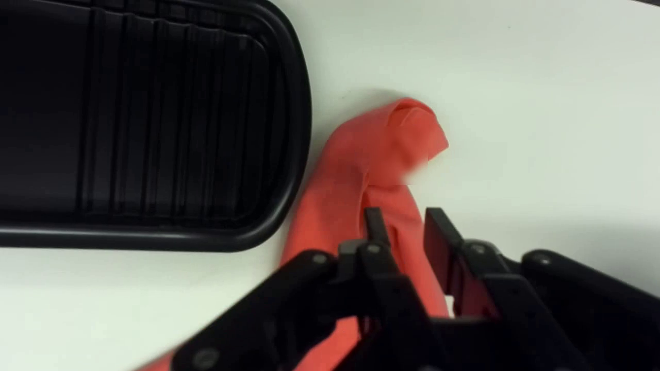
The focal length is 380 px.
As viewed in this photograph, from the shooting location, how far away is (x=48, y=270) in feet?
0.742

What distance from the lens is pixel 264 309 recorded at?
0.097 meters

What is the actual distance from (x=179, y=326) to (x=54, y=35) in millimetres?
190

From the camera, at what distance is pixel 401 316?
0.290 feet

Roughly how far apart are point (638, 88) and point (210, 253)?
38.2 cm

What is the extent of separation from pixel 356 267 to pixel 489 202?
0.213 metres

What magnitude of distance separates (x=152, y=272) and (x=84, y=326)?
50mm

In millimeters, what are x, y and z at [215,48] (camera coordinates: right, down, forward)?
(-73, -88, 239)

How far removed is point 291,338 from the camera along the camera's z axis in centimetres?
10.2

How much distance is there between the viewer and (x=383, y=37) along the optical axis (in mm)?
273

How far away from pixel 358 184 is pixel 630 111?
274 mm

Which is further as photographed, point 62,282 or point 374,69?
point 374,69

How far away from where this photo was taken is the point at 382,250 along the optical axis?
12.7cm

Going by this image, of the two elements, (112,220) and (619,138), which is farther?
(619,138)

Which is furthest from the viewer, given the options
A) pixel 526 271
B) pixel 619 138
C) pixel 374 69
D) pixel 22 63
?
pixel 619 138

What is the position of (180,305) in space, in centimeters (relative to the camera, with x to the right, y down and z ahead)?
(-9.8, 7.7, 24.6)

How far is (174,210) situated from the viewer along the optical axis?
236mm

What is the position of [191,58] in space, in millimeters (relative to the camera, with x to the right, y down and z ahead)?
(-87, -80, 236)

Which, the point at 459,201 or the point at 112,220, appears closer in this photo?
the point at 112,220

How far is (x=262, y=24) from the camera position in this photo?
240 mm

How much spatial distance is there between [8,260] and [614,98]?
0.461 metres

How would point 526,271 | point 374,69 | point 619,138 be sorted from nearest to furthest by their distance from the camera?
point 526,271
point 374,69
point 619,138

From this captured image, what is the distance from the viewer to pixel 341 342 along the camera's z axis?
0.872ft
